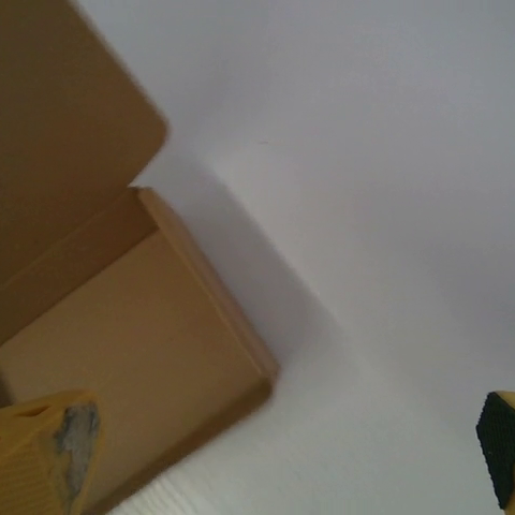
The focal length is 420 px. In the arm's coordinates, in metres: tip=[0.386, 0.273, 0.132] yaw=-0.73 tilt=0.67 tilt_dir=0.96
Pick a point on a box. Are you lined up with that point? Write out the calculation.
Box: at (78, 284)
Spot straight below the gripper: (313, 378)
Error right in the picture ≈ -0.125 m
Error up in the picture ≈ 0.049 m
Picture right, in the arm's axes = (cos(yaw), sin(yaw)) = (cos(-0.73), sin(-0.73)) = (0.745, -0.667)
Picture up, in the arm's axes = (-sin(yaw), cos(yaw)) = (0.667, 0.745)
Move = error right × picture right + error up × picture up = -0.125 × (0.745, -0.667) + 0.049 × (0.667, 0.745) = (-0.060, 0.120) m
New position = tip + move = (0.386, 0.273) + (-0.060, 0.120) = (0.326, 0.393) m
Distance to move = √((-0.060)² + 0.120²) = 0.134 m
Lined up (within 0.02 m)? 0.134 ≥ 0.02, so no
